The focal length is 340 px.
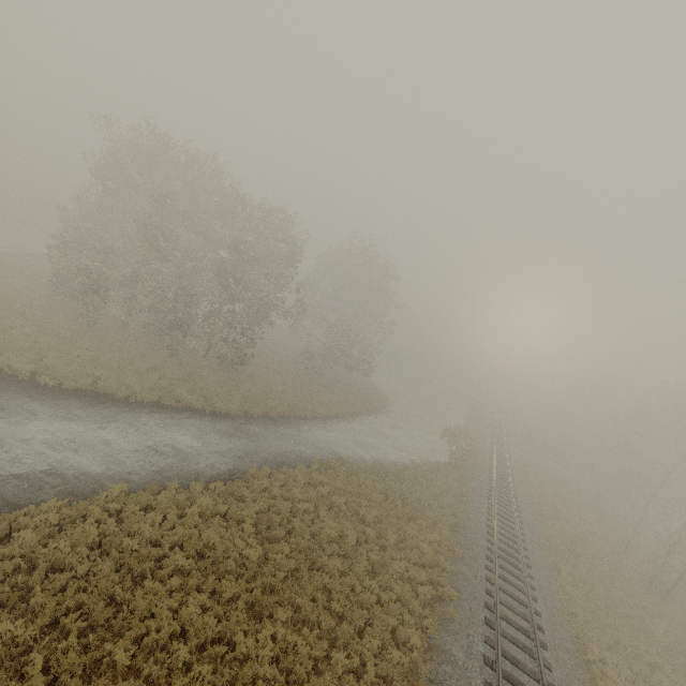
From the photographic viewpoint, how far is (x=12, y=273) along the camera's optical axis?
31.5 meters

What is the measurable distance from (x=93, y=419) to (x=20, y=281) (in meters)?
22.3

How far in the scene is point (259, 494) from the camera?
635 inches

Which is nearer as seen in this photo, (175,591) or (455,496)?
(175,591)

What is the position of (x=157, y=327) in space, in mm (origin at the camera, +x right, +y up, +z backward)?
(-14732, 1231, -27172)

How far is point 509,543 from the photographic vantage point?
67.6 feet

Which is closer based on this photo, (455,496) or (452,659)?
(452,659)

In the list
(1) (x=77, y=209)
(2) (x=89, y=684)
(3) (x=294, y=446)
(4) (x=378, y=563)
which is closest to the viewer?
(2) (x=89, y=684)

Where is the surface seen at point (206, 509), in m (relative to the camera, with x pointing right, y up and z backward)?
(-5.50, -6.71, -13.80)

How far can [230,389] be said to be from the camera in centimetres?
2658

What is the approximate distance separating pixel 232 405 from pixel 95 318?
11.7 meters

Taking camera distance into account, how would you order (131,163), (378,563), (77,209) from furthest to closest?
(77,209) → (131,163) → (378,563)

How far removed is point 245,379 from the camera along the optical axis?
99.2 feet

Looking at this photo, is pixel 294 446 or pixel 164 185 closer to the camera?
pixel 294 446

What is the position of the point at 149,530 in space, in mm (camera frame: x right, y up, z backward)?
(-6456, -6241, -11445)

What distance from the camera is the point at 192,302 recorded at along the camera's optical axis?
27734mm

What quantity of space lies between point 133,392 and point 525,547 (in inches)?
1008

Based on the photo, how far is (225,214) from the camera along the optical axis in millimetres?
27406

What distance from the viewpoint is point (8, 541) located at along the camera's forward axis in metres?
9.77
